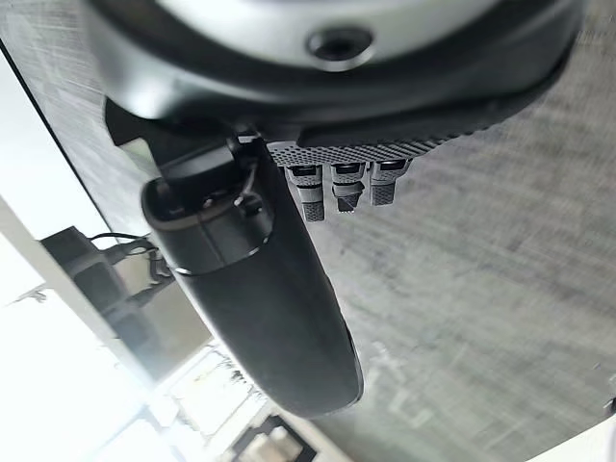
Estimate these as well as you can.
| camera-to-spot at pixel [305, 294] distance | 6.8 cm. |
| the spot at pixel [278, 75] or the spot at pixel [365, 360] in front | The spot at pixel [278, 75]. |
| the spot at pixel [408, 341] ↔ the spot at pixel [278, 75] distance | 114.1 cm. |
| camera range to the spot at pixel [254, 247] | 6.0 cm. |
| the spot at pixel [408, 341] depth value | 105.0 cm. |
